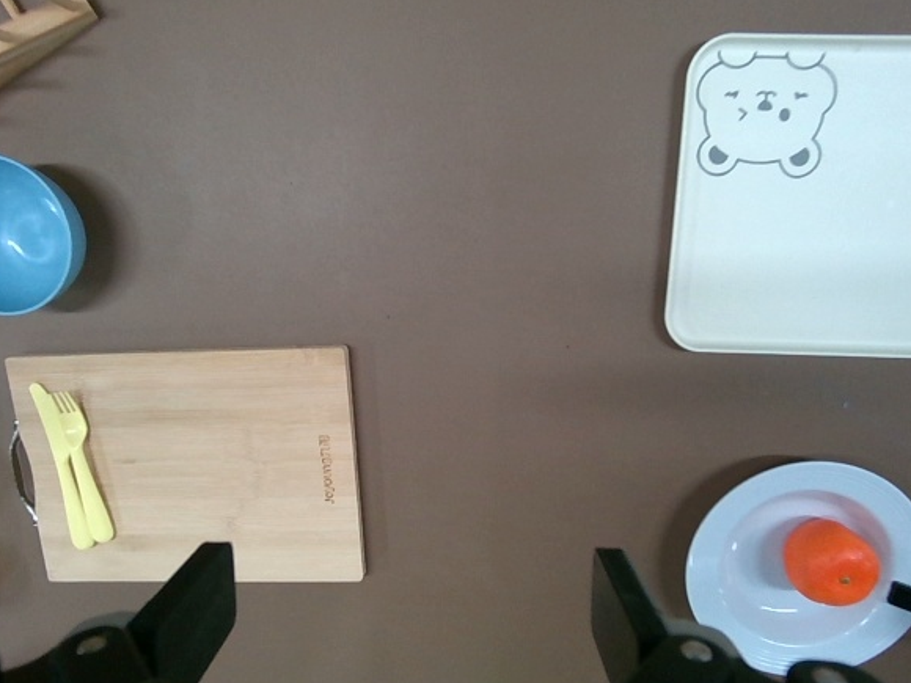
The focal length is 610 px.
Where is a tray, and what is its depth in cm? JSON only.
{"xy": [812, 234], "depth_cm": 53.0}
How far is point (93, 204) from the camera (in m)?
0.554
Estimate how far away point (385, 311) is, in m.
0.562
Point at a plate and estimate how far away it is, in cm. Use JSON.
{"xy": [742, 595], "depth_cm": 58.9}
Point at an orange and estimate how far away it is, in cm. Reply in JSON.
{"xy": [833, 566], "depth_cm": 54.1}
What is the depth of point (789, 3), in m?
0.495
